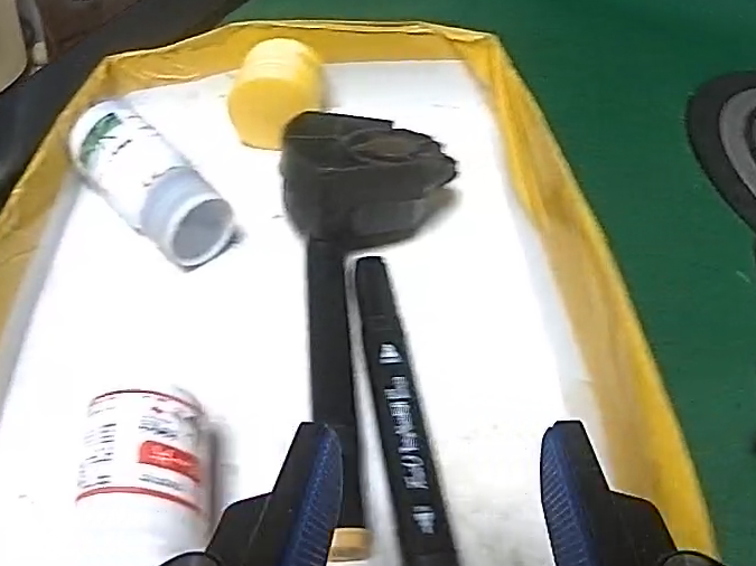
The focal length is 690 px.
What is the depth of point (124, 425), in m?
0.15
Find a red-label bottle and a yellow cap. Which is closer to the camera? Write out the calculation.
Red-label bottle: pixel (140, 479), depth ≈ 14.2 cm
Yellow cap: pixel (271, 92), depth ≈ 27.0 cm
Compare the depths: 14.2 < 27.0
Closer: red-label bottle
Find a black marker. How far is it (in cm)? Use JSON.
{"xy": [410, 467], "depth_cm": 17.5}
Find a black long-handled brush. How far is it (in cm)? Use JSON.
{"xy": [365, 182], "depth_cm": 22.9}
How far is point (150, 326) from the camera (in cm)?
21.5
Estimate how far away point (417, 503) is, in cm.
16.7
